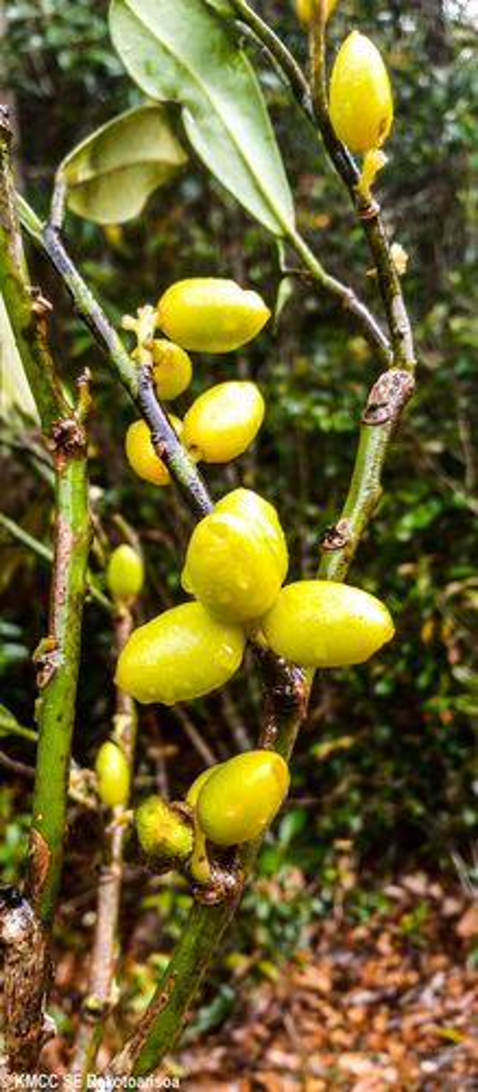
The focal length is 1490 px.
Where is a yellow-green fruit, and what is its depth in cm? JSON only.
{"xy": [326, 623], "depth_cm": 17.2}
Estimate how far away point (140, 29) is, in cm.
25.2
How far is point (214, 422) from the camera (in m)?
0.19
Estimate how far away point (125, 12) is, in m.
0.25
